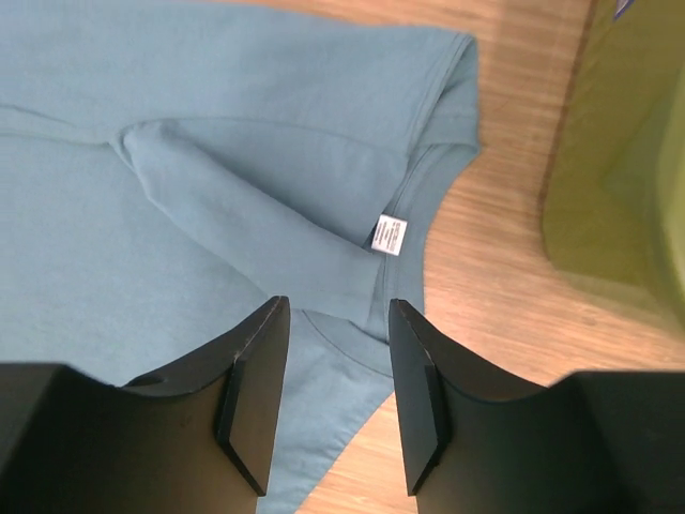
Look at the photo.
### Is the small white neck label at x=387, y=232 located more distant from the camera compared to the point at x=630, y=206?
Yes.

### If you measured straight from the small white neck label at x=387, y=232 to the point at x=630, y=206 with a ruler, what would you get?
16.0 cm.

### How much further from the camera does the rumpled sleeve at x=246, y=215 appear to be than the point at x=564, y=462?
27.3 cm.

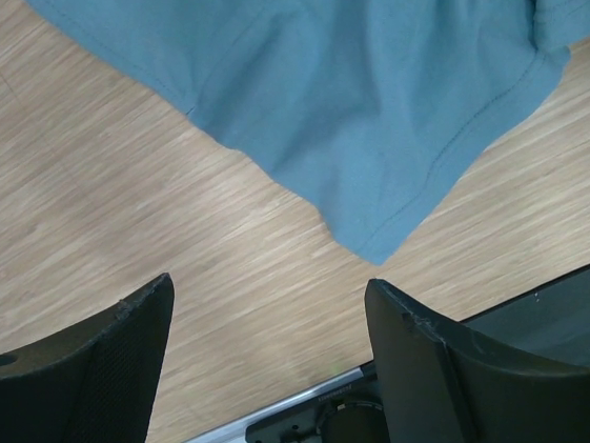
### Is the shirt at x=344, y=95 located more distant from the camera compared to the point at x=311, y=410?
No.

### If you measured straight from the shirt at x=344, y=95 to the point at x=249, y=73 with a ruler, what would you get?
5.9 cm.

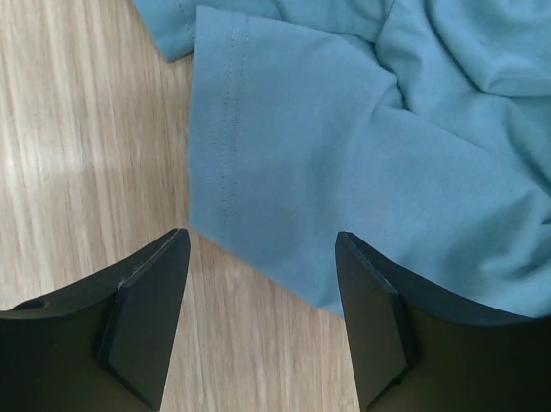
### If you measured straight from the point at x=276, y=170 to the point at x=61, y=103 with a ruler, what would you get?
10.0 cm.

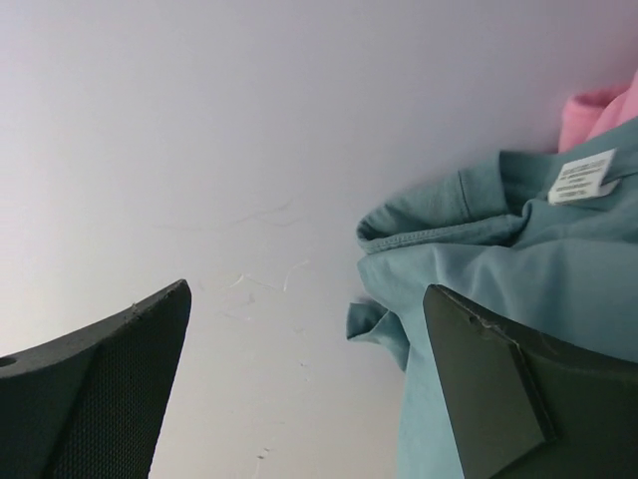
### If you measured straight from the point at x=596, y=376 to the point at x=474, y=323 with a ruler, what would you get?
4.5 cm.

